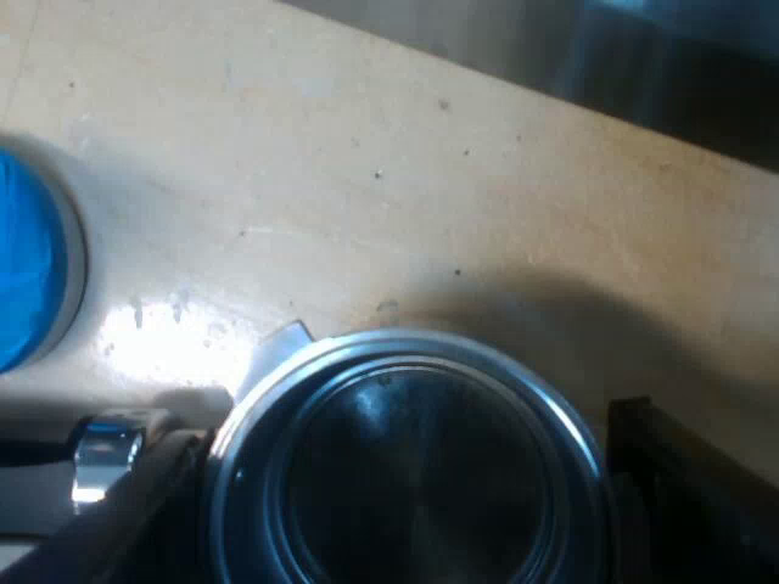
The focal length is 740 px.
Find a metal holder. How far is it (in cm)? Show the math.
Position in the image: (403, 347)
Opposite edges: (209, 456), (601, 456)
Size in pixels = 601 - 209 = 392 px
Real size ≈ 5.5 cm
Distance = focal length · real size / size in pixels = 740 · 5.5 / 392 = 10.4 cm
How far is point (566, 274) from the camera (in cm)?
13.7
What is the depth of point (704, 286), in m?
0.132
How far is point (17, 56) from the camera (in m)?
0.154
